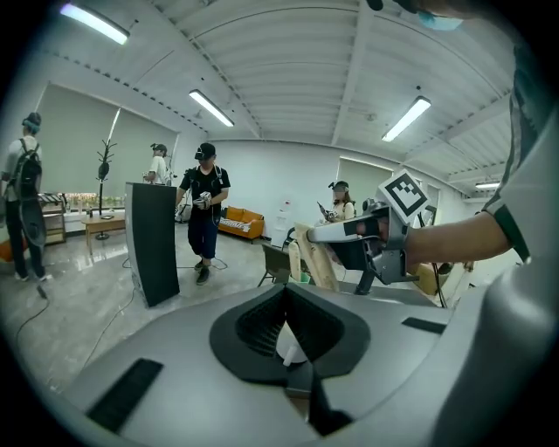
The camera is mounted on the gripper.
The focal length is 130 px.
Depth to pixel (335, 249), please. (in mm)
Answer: Depth: 211 mm.
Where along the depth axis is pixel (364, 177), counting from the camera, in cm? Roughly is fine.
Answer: About 305 cm.
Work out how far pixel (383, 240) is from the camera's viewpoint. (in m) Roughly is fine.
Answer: 0.16 m from the camera.
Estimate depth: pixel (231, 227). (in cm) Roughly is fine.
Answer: Roughly 303 cm.
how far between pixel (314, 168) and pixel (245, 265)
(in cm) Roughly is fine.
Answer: Roughly 280 cm in a straight line.
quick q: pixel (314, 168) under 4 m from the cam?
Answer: Yes
